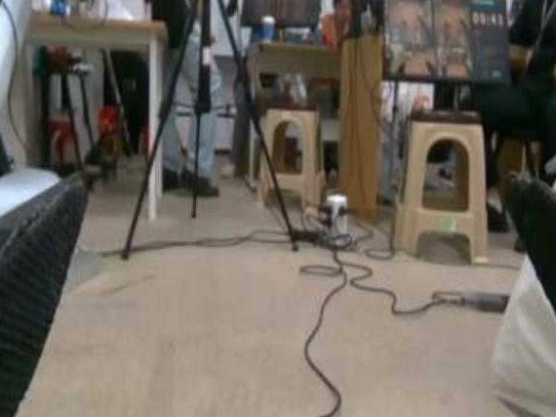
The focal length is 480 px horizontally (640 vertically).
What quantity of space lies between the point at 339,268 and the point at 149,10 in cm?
119.0

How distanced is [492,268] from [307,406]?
1.14 metres

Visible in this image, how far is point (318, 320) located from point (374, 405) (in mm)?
361

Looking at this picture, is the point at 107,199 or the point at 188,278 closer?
the point at 188,278

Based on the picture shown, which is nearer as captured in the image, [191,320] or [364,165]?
[191,320]

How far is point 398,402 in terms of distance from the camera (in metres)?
1.00

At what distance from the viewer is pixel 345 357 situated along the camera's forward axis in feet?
3.80

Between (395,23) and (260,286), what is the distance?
3.175 ft

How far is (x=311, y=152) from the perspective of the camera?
95.40 inches

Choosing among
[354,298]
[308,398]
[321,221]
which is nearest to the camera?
[308,398]

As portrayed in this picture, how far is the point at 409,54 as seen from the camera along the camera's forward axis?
1.88 meters

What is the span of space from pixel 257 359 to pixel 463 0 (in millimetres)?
1448

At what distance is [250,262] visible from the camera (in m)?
1.71

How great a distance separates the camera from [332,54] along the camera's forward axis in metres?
2.66

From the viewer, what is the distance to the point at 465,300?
1511 mm

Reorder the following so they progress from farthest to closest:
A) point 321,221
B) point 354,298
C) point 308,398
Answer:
1. point 321,221
2. point 354,298
3. point 308,398

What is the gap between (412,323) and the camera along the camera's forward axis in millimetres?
1357

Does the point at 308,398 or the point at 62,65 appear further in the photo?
the point at 62,65

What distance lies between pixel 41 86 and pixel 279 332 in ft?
5.62

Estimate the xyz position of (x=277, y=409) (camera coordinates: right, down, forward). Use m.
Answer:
(-0.001, 0.294, 0.946)

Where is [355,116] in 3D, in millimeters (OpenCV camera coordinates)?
(373, -333, 2305)

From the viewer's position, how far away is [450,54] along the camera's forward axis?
1901 millimetres

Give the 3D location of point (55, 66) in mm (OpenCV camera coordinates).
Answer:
(-1116, -531, 2315)
